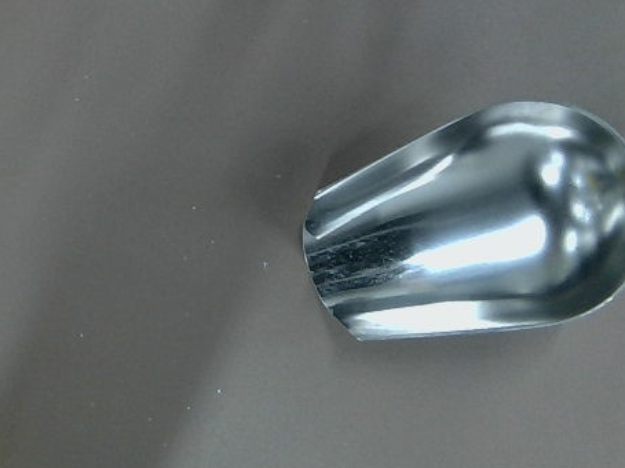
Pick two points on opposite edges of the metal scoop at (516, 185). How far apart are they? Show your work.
True size ≈ 9.7 cm
Opposite edges: (510, 104), (529, 327)
Size in pixels = √((529 - 510)² + (327 - 104)²) = 224 px
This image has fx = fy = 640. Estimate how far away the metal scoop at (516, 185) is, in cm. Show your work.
Distance from the camera = focal length × true size / size in pixels = 640 × 9.7 / 224 = 27.7 cm
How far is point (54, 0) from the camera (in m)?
0.307
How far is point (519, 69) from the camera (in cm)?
30.7
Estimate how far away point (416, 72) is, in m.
0.306
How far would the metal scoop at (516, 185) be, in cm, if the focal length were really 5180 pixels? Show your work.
Distance from the camera = focal length × true size / size in pixels = 5180 × 9.7 / 224 = 224.3 cm
